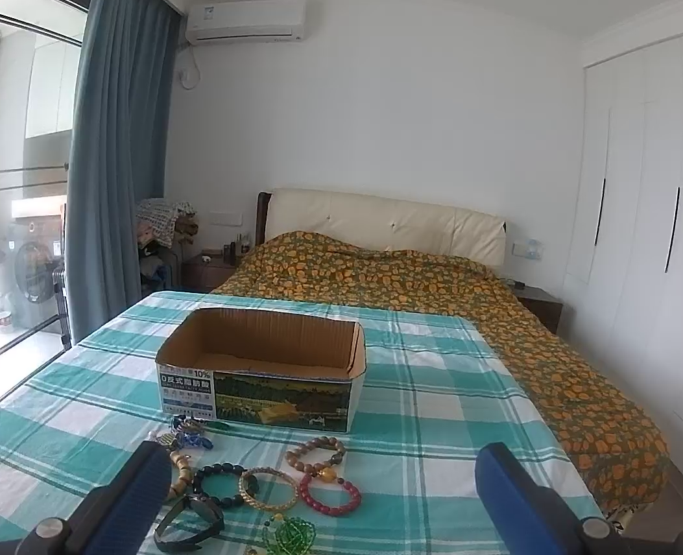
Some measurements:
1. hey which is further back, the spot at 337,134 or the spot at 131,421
The spot at 337,134.
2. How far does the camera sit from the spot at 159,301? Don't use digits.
Ninety-eight centimetres.
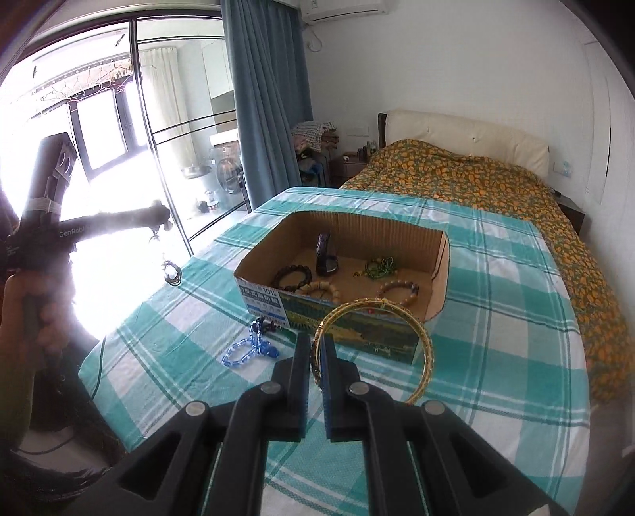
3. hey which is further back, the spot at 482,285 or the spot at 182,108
The spot at 182,108.
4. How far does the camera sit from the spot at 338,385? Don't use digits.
Eight centimetres.
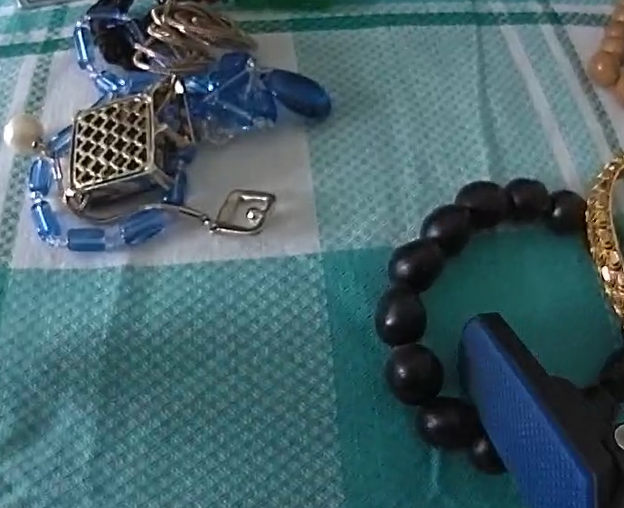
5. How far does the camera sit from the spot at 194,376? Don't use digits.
Twelve centimetres.
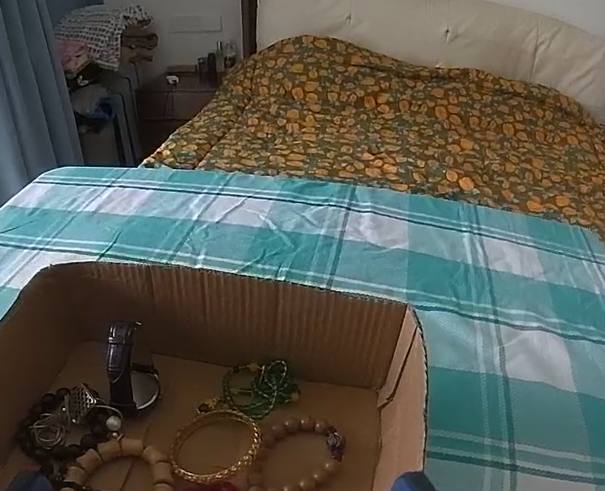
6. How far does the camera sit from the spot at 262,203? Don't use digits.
Sixty-five centimetres.
